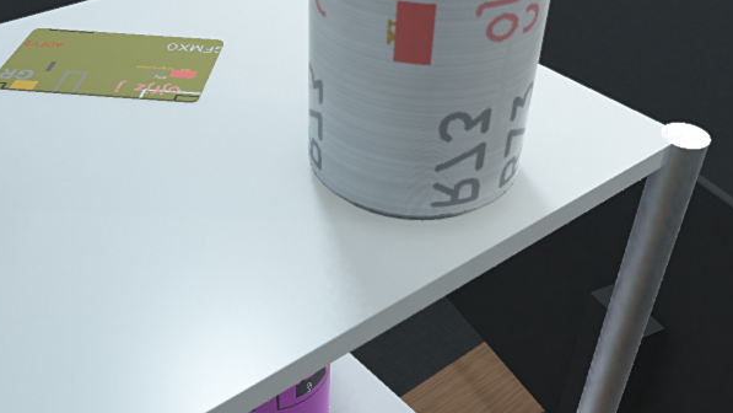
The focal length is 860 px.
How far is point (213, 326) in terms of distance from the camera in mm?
238

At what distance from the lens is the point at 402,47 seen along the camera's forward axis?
0.241 metres

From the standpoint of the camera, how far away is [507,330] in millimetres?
847

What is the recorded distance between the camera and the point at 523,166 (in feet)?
1.013

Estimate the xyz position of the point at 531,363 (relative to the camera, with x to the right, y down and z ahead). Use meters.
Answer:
(0.158, 0.150, 0.824)

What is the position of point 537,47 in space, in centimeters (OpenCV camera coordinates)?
(5.1, -4.8, 26.1)

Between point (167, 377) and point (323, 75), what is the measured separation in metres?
0.103

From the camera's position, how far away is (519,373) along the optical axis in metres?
0.847

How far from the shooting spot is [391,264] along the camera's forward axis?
0.263m

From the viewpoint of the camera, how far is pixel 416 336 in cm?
201.4

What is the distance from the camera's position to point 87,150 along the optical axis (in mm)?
306

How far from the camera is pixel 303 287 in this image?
0.253 meters

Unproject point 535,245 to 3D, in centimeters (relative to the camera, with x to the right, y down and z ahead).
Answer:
(15.1, 3.5, 76.7)
